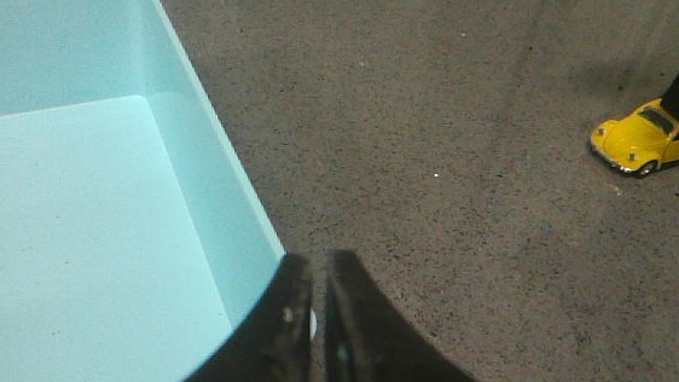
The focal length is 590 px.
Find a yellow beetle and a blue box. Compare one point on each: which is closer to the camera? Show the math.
Yellow beetle: pixel (637, 143), depth ≈ 44.2 cm
Blue box: pixel (105, 244), depth ≈ 35.7 cm
Depths: 35.7 < 44.2
Answer: blue box
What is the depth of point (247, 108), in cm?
48.3
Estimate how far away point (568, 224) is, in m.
0.406
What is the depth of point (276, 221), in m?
0.387
